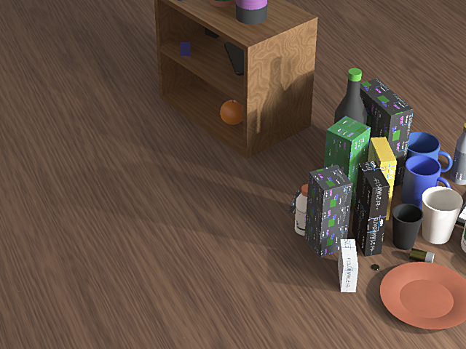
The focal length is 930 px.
1. How much distance separates the camera from the battery at x=421, y=256?
(A) 2.9 m
(B) 1.5 m
(C) 2.1 m
C
2. How much distance separates the camera from the box at x=328, y=209?
(A) 2.0 m
(B) 1.0 m
A
3. How much distance separates the camera from the spot at pixel x=421, y=275?
(A) 3.3 m
(B) 2.0 m
B
4. How much distance separates the camera from the spot at pixel x=270, y=215?
(A) 2.2 m
(B) 1.5 m
A
5. How much distance separates the camera from the spot at pixel x=397, y=83?
(A) 9.5 m
(B) 2.6 m
(C) 5.0 m
(D) 18.0 m
B
6. How much distance separates the camera from the spot at pixel x=410, y=34?
(A) 1.3 m
(B) 6.1 m
(C) 13.2 m
(D) 2.9 m
D
7. Can you see whether the spot at pixel x=46, y=113 or the spot at pixel x=418, y=321 is farther from the camera?
(A) the spot at pixel x=46, y=113
(B) the spot at pixel x=418, y=321
A
